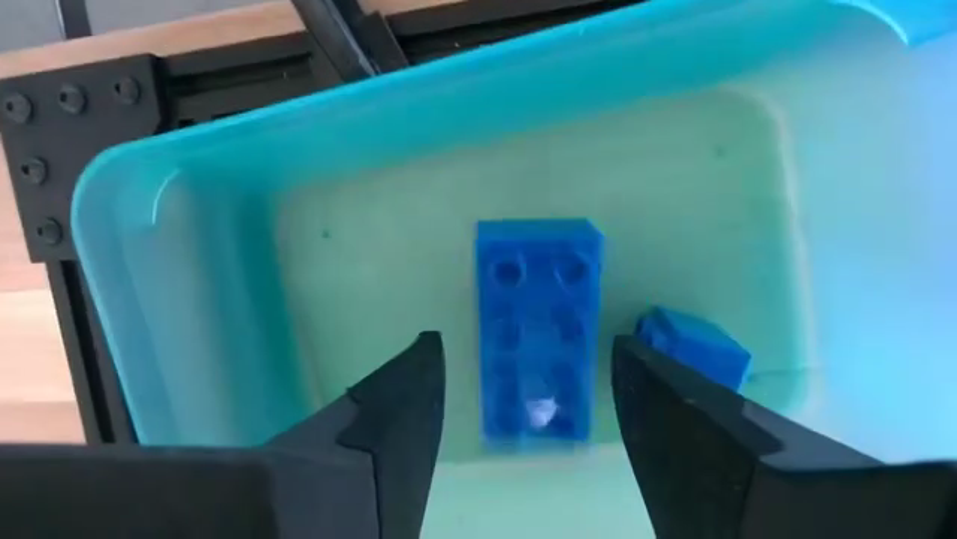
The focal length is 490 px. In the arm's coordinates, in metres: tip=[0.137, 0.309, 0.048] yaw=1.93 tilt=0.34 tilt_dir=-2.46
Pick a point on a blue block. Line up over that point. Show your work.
Blue block: at (536, 255)
Spot straight below the gripper: (529, 339)
Gap right in the image ~ 0.002 m
Gap up in the image ~ 0.024 m
Image right, in the arm's axes = (cos(yaw), sin(yaw)) = (cos(1.93), sin(1.93)) = (-0.352, 0.936)
Image up, in the arm's axes = (-sin(yaw), cos(yaw)) = (-0.936, -0.352)
Move = gap right * image right + gap up * image up = 0.002 * (-0.352, 0.936) + 0.024 * (-0.936, -0.352) = (-0.023, -0.007) m
Goal = tip + move = (0.137, 0.309) + (-0.023, -0.007) = (0.114, 0.302) m
Length of the move = sqrt((-0.023)**2 + (-0.007)**2) = 0.024 m
Already lined up (within 0.02 m)? 0.024 >= 0.02, so no
